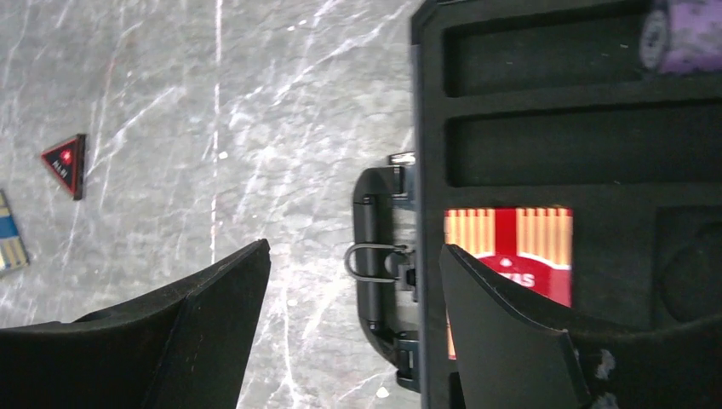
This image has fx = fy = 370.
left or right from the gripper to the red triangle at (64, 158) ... left
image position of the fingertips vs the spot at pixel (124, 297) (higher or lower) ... higher
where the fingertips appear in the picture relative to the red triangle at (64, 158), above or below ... below
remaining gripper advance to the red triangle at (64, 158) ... 7.6 inches
